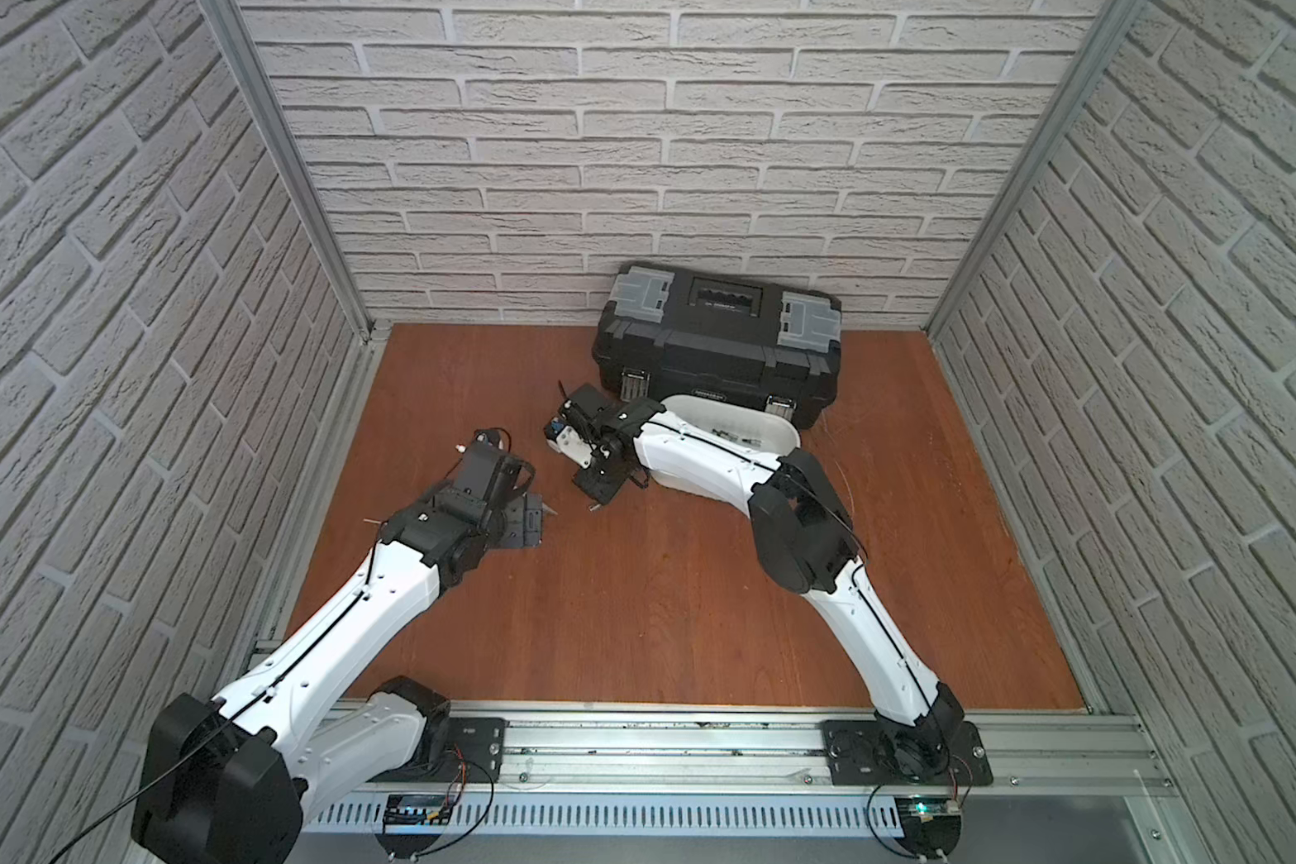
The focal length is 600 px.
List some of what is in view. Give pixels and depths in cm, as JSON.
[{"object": "aluminium front rail", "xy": [350, 748], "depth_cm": 53.8}, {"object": "black plastic toolbox", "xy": [664, 331], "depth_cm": 97.8}]
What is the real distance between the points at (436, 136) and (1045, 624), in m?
1.175
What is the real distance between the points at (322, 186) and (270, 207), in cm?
10.4
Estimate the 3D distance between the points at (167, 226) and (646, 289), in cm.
66.9
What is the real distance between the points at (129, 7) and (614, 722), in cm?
102.0
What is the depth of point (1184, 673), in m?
0.715
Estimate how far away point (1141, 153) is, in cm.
77.2
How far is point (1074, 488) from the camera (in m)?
0.885
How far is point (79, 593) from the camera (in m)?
0.611
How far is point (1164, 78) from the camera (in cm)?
74.3
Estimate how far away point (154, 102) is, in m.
0.697
